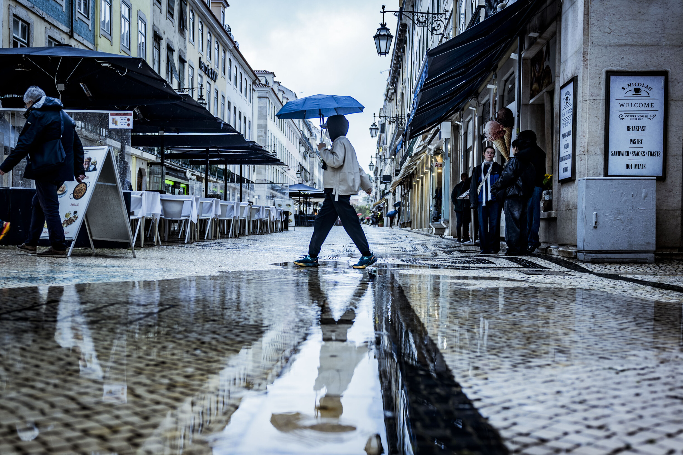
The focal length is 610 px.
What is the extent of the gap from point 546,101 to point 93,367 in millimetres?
10644

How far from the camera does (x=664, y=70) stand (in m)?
8.40

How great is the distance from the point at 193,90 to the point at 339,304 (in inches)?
1349

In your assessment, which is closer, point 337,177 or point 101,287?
point 101,287

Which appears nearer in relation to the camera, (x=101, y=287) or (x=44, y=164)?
(x=101, y=287)

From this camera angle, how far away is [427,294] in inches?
163

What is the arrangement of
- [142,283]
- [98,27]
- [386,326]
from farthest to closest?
[98,27] → [142,283] → [386,326]

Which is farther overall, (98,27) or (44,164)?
(98,27)

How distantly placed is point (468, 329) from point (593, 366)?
2.53 feet

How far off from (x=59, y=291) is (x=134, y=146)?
45.3 ft

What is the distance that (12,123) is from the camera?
9430 mm

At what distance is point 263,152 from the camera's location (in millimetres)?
20047

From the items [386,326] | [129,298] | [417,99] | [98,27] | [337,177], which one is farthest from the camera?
[98,27]

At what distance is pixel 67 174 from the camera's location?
6.96 m

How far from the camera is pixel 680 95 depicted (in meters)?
8.37

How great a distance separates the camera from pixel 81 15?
68.7 ft

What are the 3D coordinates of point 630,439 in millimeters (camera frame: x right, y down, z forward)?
(646, 474, 1352)

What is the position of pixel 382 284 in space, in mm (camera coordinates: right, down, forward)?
(321, 453, 4785)

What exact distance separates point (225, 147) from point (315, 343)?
1540 centimetres

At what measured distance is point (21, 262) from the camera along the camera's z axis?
237 inches

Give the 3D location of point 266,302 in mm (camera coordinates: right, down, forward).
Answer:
(-442, 447, 3586)

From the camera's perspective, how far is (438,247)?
38.5 feet

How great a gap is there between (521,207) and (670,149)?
2.14 m
